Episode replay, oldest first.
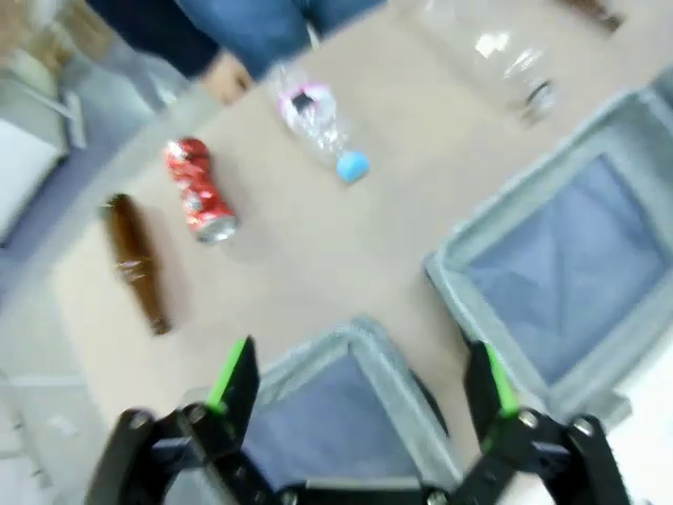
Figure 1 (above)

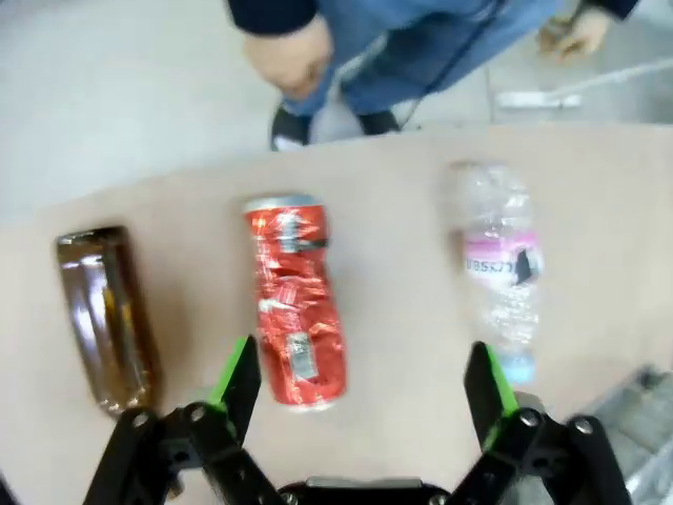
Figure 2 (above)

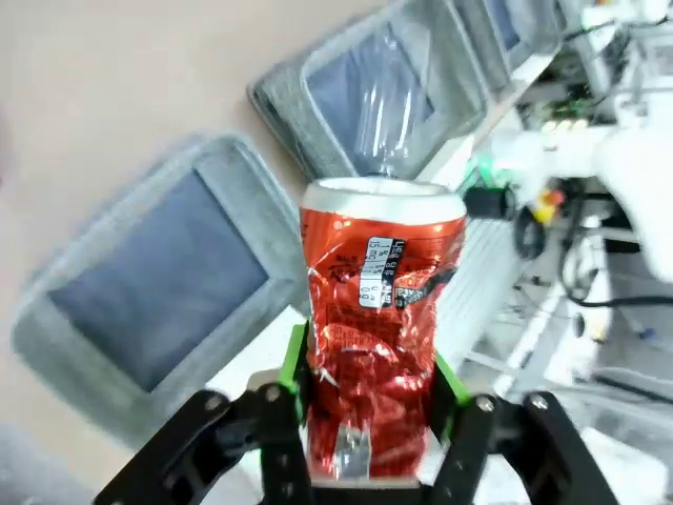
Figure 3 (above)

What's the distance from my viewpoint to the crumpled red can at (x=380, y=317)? I'd estimate 4 in.
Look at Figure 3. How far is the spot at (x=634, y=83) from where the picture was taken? Roughly 51 in.
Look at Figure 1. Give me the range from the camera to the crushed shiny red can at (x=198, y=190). Around 16 in.
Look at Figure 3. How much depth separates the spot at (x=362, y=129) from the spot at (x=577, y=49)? 30 in farther.
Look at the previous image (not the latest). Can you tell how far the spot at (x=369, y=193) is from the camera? Roughly 11 in.
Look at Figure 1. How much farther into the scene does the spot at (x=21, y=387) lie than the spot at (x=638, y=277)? The gap is 49 in.
